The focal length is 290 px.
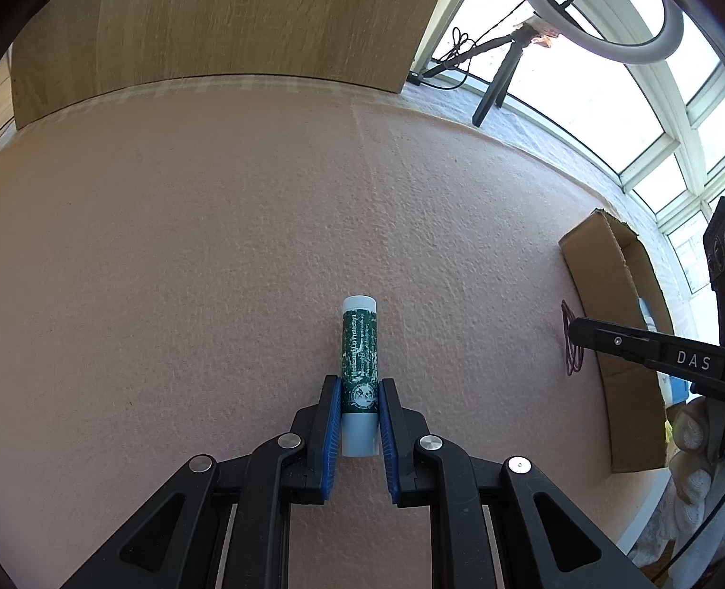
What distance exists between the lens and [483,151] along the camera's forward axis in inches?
11.55

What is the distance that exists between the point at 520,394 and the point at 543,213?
0.716ft

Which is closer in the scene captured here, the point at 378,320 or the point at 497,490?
the point at 497,490

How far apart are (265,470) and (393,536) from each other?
0.093 metres

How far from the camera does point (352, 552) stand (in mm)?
98

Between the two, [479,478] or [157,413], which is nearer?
[479,478]

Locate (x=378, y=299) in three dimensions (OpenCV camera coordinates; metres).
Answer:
(0.009, 0.003, 0.161)

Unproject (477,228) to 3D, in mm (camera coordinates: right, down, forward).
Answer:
(92, -53, 218)

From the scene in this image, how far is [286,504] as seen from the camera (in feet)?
0.205

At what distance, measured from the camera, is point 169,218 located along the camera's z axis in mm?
142

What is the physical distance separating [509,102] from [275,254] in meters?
0.585

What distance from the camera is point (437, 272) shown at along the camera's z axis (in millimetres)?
183

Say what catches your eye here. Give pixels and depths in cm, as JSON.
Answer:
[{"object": "pink tabletop", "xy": [215, 232], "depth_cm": 14.8}, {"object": "lip balm", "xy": [358, 350], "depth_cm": 12.1}]

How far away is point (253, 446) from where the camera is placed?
109mm

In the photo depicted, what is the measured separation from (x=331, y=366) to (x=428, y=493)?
8.2 centimetres

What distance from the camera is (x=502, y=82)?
29.3cm

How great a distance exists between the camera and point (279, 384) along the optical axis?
4.94 inches

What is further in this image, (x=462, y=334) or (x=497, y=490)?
(x=462, y=334)
